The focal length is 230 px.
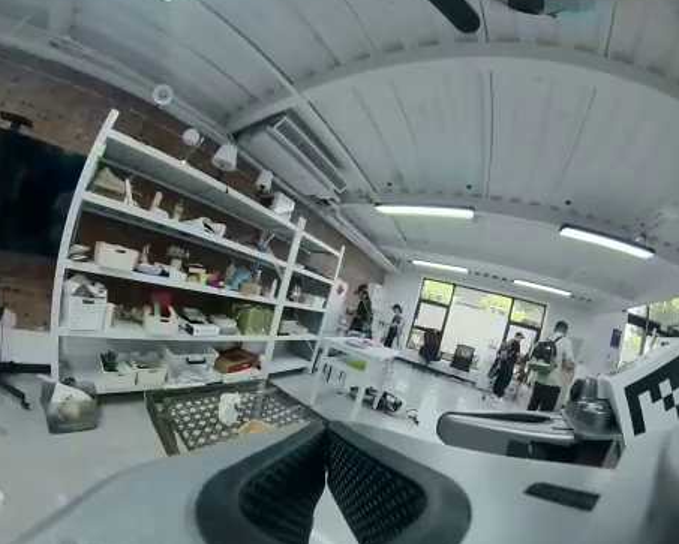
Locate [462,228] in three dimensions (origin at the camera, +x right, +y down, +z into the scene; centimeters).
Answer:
(203.6, -76.6, 359.9)

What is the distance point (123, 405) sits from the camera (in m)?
1.08

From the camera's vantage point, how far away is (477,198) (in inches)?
102.77

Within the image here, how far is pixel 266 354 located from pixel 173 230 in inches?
62.50

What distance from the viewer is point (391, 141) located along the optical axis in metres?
2.22

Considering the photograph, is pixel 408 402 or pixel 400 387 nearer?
pixel 408 402

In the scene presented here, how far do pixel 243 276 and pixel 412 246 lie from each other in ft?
12.41

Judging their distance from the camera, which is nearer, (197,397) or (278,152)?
(197,397)

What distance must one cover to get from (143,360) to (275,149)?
7.842 feet

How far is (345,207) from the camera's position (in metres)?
4.05

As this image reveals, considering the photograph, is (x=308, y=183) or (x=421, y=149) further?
(x=308, y=183)

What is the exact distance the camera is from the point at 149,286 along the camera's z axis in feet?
5.64

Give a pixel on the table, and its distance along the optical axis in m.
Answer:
(191, 414), 0.601 m

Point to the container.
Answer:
(251,429)

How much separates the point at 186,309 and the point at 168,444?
1589 millimetres

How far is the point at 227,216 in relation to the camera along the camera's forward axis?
238.5 centimetres

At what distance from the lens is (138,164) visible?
1.34 m

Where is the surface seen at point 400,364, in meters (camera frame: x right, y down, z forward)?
(1.576, 2.289, 5.275)

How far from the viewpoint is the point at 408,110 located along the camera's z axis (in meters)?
1.77
